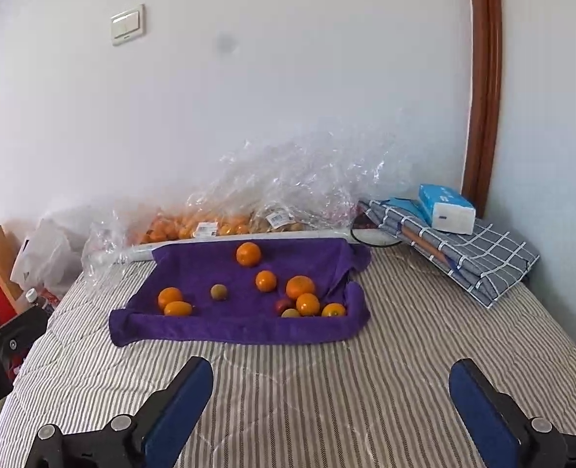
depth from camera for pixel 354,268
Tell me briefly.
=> The estimated depth of pixel 354,268 from the camera is 489 mm.
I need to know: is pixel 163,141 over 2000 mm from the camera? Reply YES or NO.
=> NO
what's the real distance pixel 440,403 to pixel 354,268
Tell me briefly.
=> distance from pixel 440,403 to pixel 354,268 is roughly 271 mm
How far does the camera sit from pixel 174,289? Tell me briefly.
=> From where the picture was taken, pixel 174,289 is about 439 mm away.
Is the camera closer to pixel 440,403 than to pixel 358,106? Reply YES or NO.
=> YES
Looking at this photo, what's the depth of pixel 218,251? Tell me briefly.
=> Pixel 218,251 appears at a camera distance of 549 mm.
